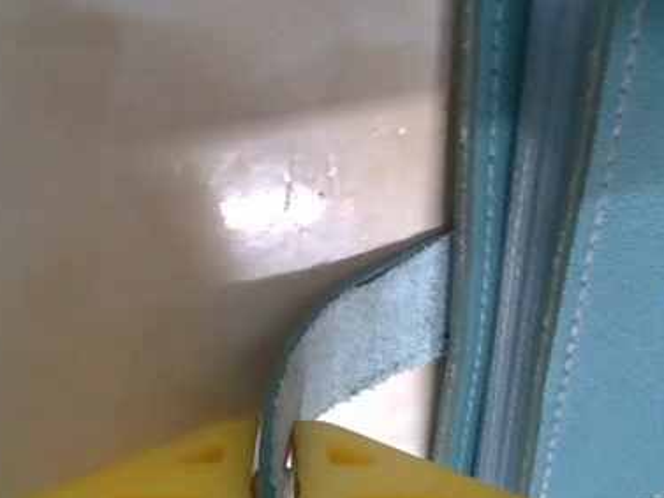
<question>the point at 615,321 vs the point at 219,185, which is further away</question>
<answer>I think the point at 615,321.</answer>
<question>the point at 661,275 vs the point at 20,65, which is further away</question>
<answer>I think the point at 661,275.</answer>
<question>the point at 0,76 vs the point at 499,23, which is further away</question>
<answer>I think the point at 499,23.</answer>
<question>How far back from the lens is the point at 391,44, in cm?</question>
<answer>8.3 cm.</answer>
<question>how far is the point at 615,321 from the point at 499,23 in real life
(Unit: cm)</question>
<answer>Roughly 4.9 cm.</answer>
<question>Please estimate how far the point at 20,65 lies from the point at 661,275. (Unit: cm)</question>
<answer>Best guess: 9.2 cm.</answer>
